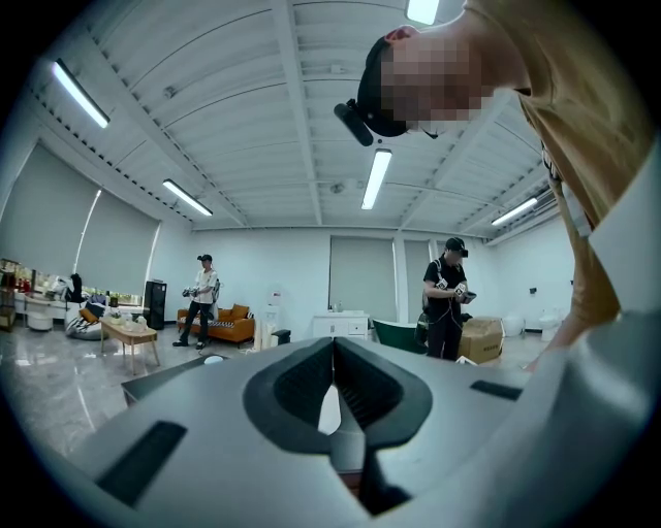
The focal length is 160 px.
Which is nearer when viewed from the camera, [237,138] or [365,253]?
[237,138]

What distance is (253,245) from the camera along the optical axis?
338.2 centimetres

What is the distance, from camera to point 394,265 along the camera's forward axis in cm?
340.3

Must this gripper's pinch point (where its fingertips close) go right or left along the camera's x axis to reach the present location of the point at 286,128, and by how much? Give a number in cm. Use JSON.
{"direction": "left", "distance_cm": 48.5}

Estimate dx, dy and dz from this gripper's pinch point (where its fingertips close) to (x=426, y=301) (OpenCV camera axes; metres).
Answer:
(0.953, 0.344, 1.271)

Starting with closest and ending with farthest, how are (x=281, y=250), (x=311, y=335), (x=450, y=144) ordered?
1. (x=450, y=144)
2. (x=311, y=335)
3. (x=281, y=250)

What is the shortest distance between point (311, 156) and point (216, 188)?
1.904m

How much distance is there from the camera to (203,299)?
2.195 metres

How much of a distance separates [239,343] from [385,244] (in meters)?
3.757

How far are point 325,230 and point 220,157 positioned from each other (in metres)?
2.448

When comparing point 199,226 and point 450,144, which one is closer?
point 450,144

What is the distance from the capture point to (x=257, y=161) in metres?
1.809

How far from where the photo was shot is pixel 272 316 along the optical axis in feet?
9.021

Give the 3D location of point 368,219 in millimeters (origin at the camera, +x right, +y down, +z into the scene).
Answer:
(852, -961, 3327)

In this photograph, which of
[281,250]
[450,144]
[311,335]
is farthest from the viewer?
[281,250]

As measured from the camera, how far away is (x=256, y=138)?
145.1cm

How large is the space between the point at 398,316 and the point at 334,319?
58.80 inches

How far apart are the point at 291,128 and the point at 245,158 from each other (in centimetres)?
81.7

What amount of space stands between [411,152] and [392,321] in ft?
10.213

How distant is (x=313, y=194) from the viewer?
7.479ft

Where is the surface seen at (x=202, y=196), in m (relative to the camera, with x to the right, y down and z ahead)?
(-2.500, -1.299, 2.415)

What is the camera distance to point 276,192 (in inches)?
98.98

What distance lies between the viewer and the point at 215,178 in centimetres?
202.1

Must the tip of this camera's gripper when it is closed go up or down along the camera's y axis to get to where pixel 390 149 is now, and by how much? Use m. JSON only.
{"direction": "up", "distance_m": 1.452}

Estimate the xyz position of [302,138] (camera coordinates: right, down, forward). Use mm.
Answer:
(-287, -1280, 1339)

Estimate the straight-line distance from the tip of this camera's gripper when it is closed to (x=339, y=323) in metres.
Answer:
2.650

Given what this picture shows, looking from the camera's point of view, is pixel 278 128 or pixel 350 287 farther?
pixel 350 287
